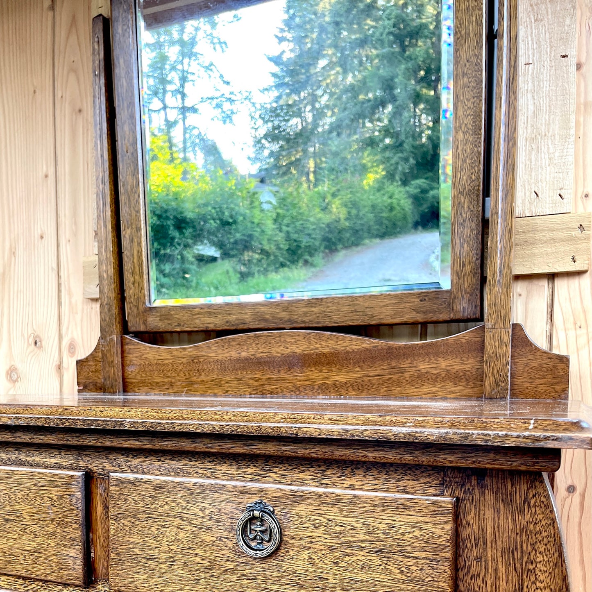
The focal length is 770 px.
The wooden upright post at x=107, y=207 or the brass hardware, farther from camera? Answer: wooden upright post
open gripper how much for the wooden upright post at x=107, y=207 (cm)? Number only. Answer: 2.6
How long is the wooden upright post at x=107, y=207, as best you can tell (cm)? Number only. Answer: 55.2
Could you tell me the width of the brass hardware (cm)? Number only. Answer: 4.8
